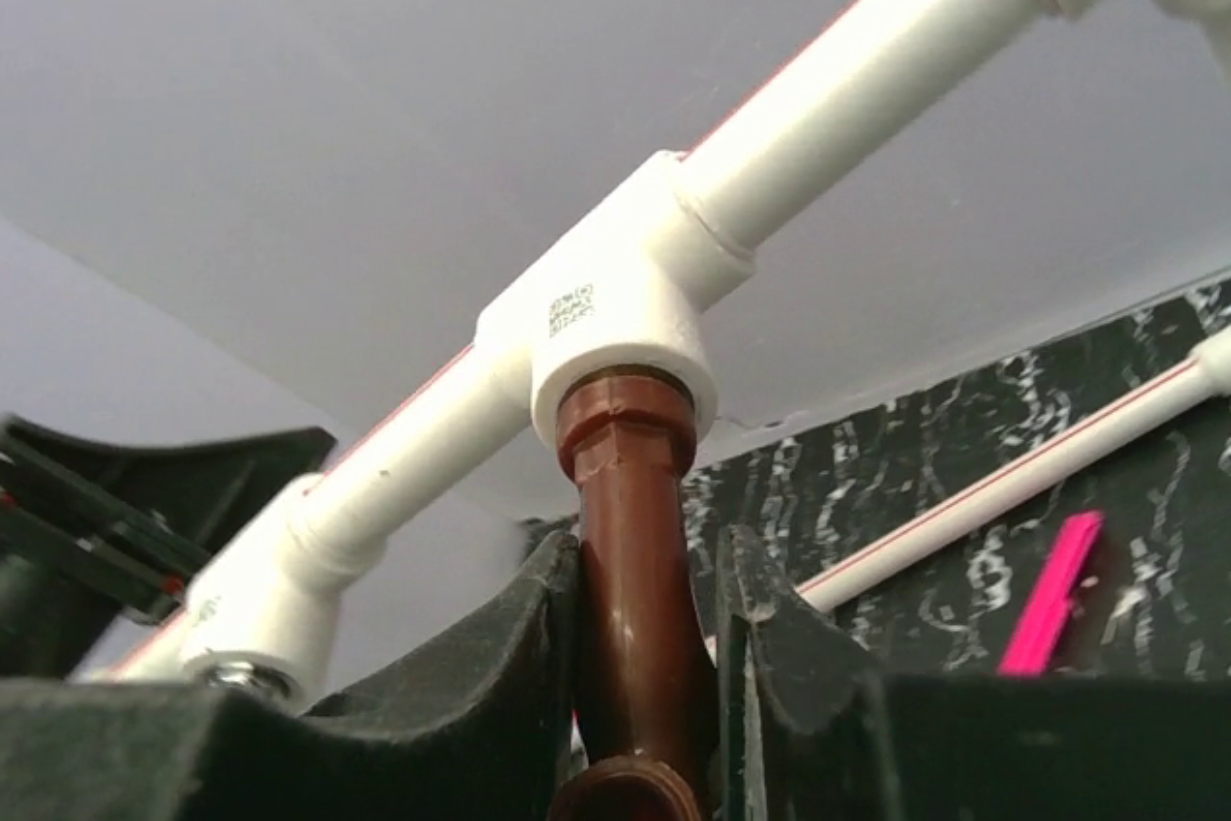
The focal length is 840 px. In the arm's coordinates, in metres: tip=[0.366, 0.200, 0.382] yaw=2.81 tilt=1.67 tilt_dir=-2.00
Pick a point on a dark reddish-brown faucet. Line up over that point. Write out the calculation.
Dark reddish-brown faucet: pixel (630, 816)
Spot straight below the gripper: (652, 547)
Error right in the image ≈ 0.001 m
Error up in the image ≈ -0.048 m
Image right, in the arm's axes = (cos(yaw), sin(yaw)) = (cos(2.81), sin(2.81)) = (-0.946, 0.326)
Image up, in the arm's axes = (-sin(yaw), cos(yaw)) = (-0.326, -0.946)
Move = error right * image right + error up * image up = 0.001 * (-0.946, 0.326) + (-0.048) * (-0.326, -0.946) = (0.015, 0.046) m
Target = tip + move = (0.366, 0.200) + (0.015, 0.046) = (0.381, 0.246) m
Distance to move = sqrt(0.015^2 + 0.046^2) = 0.048 m
Lined up before moving (within 0.02 m)? 0.048 >= 0.02, so no
